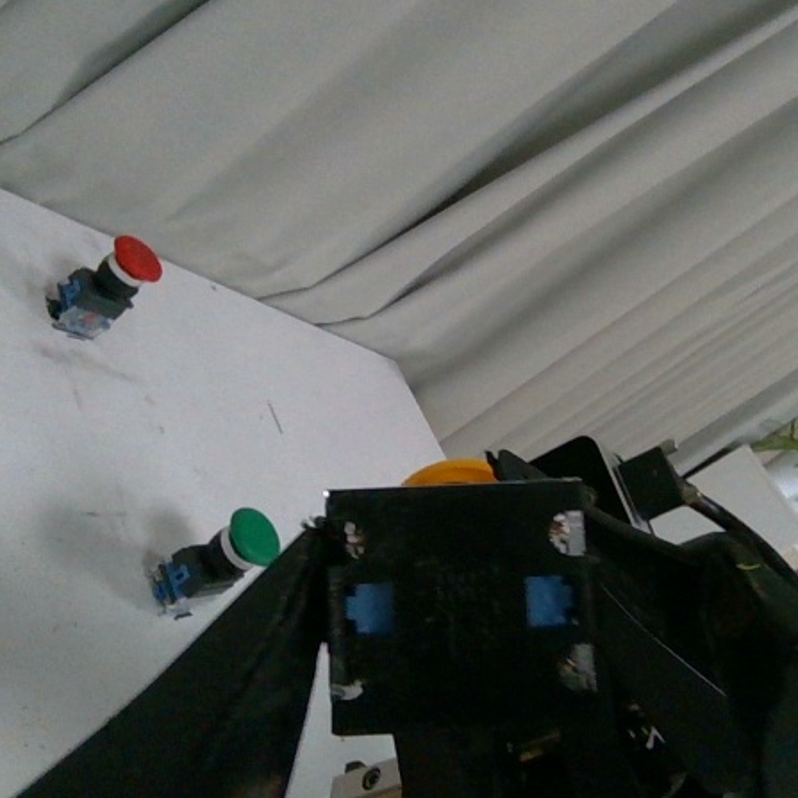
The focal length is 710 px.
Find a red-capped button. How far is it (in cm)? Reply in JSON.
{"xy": [106, 286], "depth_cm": 48.3}
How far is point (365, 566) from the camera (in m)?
0.093
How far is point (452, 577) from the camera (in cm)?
9.3
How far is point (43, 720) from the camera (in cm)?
32.8
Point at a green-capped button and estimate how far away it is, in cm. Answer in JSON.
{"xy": [220, 554], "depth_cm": 41.4}
